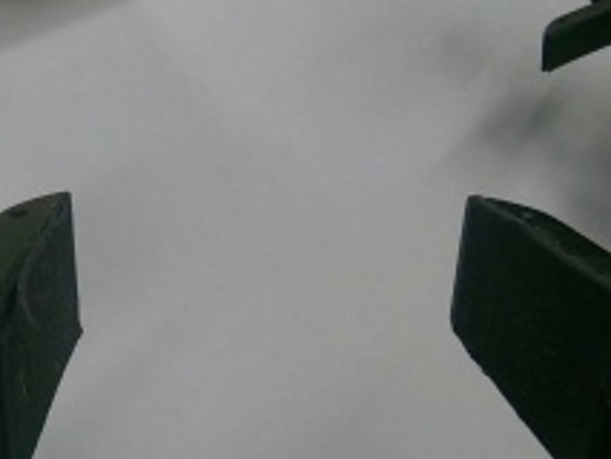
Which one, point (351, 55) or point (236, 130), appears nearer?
point (236, 130)

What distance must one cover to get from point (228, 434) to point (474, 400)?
0.334 feet

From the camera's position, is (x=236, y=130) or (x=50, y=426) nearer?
(x=50, y=426)

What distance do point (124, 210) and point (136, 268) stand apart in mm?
21

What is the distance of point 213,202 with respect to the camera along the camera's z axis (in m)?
0.221

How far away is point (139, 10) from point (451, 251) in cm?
16.6

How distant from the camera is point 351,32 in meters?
0.324

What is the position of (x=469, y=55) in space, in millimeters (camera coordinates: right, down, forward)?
(90, -98, 371)

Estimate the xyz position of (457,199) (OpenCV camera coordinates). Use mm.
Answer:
(67, -14, 297)

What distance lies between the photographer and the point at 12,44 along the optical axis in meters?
0.208

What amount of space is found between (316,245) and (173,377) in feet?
0.264

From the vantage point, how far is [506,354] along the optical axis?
0.097 m

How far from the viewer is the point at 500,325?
9.9 centimetres

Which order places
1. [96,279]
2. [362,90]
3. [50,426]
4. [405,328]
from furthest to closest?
1. [362,90]
2. [405,328]
3. [96,279]
4. [50,426]

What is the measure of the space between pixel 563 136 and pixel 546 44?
0.074 m

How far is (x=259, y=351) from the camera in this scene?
7.86 inches

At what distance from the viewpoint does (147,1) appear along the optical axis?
0.257m

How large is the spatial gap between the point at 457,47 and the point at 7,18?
0.250 metres

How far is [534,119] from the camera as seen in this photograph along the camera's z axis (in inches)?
14.60

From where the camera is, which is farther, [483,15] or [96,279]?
[483,15]

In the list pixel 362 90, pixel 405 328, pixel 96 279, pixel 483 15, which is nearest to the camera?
pixel 96 279

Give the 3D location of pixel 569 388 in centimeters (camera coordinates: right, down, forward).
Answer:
(3.3, 2.0, 8.5)

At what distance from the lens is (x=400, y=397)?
22.1cm
